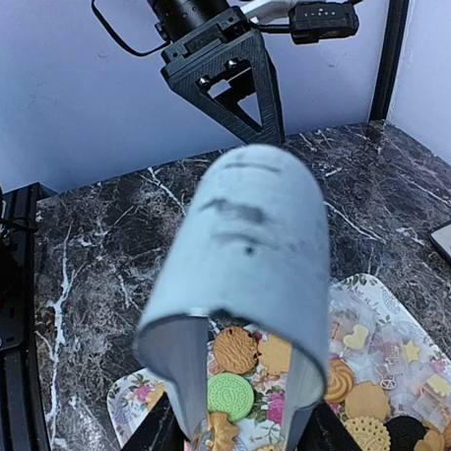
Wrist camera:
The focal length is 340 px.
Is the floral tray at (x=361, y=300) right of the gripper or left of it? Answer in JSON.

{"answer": "right"}

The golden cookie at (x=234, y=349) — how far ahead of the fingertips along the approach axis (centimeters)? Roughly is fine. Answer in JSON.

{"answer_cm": 15}

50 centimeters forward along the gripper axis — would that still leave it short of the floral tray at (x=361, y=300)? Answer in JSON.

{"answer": false}

